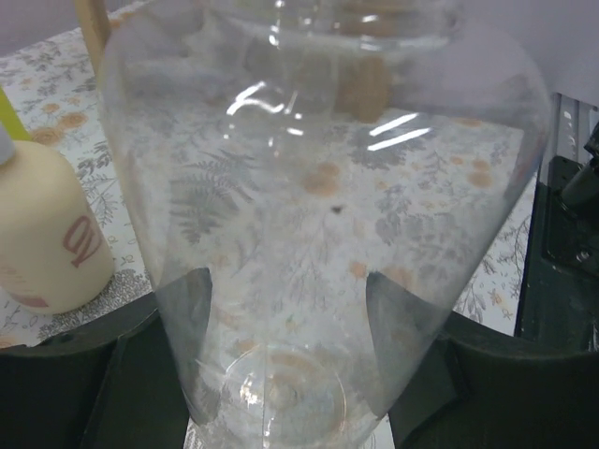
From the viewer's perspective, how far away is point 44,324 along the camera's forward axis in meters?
0.280

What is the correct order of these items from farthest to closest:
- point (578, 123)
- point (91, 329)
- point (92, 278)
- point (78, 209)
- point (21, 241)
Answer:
point (578, 123) > point (92, 278) > point (78, 209) > point (21, 241) > point (91, 329)

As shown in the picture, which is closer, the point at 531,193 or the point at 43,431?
the point at 43,431

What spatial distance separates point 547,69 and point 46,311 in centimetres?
76.1

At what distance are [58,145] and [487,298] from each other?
0.475 metres

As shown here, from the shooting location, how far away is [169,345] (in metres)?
0.100

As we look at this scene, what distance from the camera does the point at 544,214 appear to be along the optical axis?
0.428 meters

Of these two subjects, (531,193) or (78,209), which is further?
(531,193)

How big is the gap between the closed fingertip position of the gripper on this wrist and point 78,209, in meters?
0.168

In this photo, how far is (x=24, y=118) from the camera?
42.3cm

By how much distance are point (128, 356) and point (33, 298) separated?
0.783 feet

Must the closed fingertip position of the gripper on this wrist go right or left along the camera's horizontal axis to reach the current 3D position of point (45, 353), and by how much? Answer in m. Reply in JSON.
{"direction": "left", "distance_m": 0.038}

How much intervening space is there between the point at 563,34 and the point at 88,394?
75.0 centimetres

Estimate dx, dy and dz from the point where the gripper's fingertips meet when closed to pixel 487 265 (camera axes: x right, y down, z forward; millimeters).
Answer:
(200, 20, 222)

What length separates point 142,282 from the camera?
31.2 centimetres

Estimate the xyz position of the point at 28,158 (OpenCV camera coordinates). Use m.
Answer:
(-0.156, -0.041, 0.215)

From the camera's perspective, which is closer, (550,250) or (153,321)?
(153,321)

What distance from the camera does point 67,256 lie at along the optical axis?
0.804 ft

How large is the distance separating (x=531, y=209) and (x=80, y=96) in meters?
0.572

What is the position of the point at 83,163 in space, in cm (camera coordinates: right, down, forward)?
(-22.3, -6.9, 39.0)

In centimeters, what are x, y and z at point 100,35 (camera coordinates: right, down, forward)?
(-22.4, -22.5, 42.3)

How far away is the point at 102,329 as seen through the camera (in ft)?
0.268

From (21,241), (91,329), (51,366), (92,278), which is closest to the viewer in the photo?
(51,366)

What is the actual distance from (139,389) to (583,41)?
0.747m

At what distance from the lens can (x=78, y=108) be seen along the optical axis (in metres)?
0.445

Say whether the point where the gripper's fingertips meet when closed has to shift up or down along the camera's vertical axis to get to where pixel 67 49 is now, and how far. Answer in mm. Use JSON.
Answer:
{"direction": "up", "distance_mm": 277}

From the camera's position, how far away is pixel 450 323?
0.288ft
